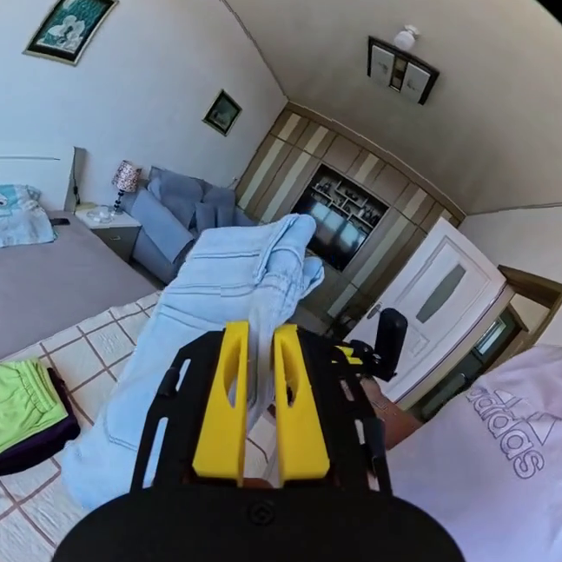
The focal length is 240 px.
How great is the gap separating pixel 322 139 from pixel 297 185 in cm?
87.4

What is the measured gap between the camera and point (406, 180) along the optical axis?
348.8cm

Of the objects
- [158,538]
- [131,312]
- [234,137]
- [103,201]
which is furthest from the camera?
[234,137]

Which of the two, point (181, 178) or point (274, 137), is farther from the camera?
point (274, 137)

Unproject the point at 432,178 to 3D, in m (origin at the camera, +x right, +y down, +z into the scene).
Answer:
(2.325, -1.650, 3.274)

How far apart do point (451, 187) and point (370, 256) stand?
5.606ft

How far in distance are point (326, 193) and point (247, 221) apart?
1.360 m

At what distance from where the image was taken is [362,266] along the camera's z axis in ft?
12.567

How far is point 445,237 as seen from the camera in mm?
1992

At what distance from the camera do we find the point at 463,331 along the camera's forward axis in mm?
1950

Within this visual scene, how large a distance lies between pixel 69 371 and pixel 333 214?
389.9cm

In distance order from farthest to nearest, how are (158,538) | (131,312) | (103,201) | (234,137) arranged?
(234,137) → (103,201) → (131,312) → (158,538)

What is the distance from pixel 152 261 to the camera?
6.736ft

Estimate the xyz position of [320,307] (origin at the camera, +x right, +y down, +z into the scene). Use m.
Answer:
(0.660, 0.430, 3.987)

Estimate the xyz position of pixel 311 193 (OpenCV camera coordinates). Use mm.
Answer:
(507, -1434, 3909)

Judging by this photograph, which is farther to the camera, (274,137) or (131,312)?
(274,137)

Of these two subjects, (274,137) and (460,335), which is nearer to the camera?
(460,335)

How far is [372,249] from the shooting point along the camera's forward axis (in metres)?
3.778

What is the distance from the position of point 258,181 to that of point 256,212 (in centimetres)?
52.7

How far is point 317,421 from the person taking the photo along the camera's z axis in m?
0.069

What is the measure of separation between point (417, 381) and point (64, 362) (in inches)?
105.90

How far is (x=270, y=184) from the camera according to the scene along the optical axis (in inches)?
152.54

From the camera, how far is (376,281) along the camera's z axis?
12.477ft
